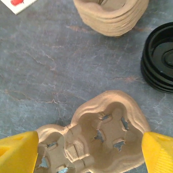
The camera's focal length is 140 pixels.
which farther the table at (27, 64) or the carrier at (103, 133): The table
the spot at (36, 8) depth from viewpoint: 35.6 cm
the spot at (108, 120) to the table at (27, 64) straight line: 21.8 cm
